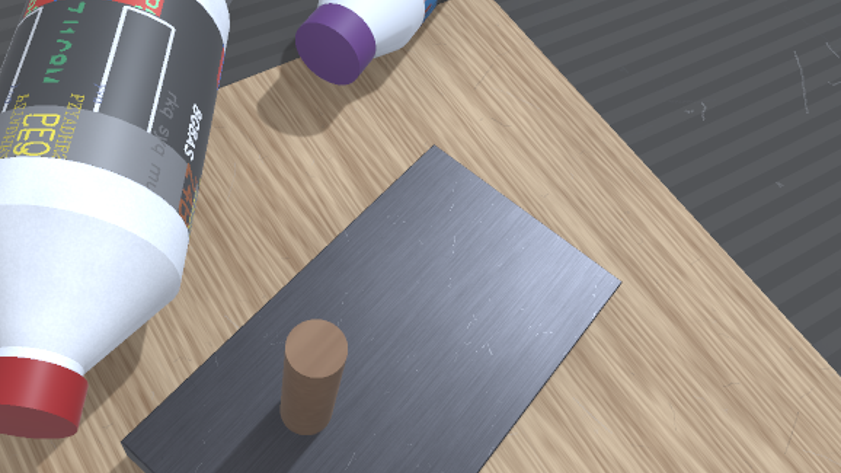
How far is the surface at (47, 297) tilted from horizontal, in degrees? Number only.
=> 37
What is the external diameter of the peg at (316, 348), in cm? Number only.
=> 1.6
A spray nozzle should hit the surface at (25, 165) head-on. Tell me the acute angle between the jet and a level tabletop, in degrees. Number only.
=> 79
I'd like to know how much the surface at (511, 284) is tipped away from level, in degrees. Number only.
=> 0
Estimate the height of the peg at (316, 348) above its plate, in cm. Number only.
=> 5.0
